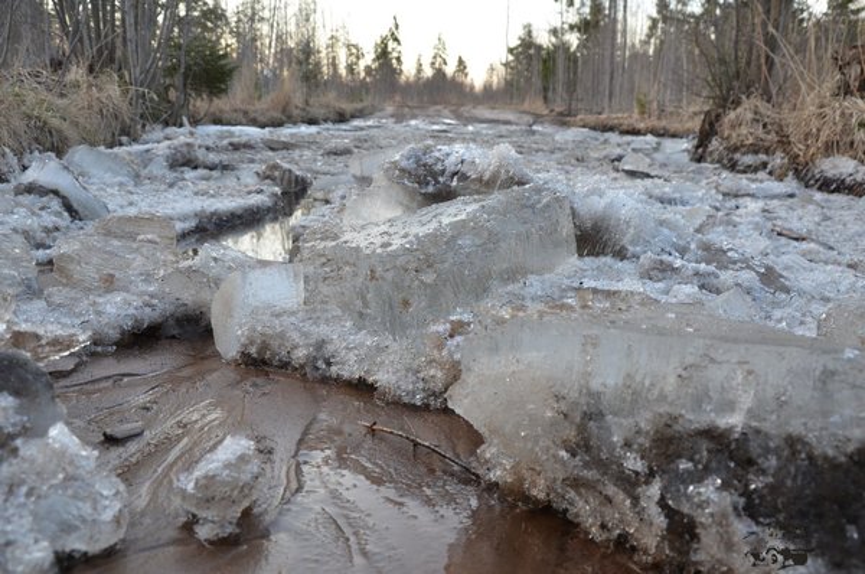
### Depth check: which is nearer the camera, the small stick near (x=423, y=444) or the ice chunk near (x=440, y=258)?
The small stick

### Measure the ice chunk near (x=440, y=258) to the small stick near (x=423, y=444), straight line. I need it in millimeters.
298 mm

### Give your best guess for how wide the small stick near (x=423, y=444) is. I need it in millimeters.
6 mm

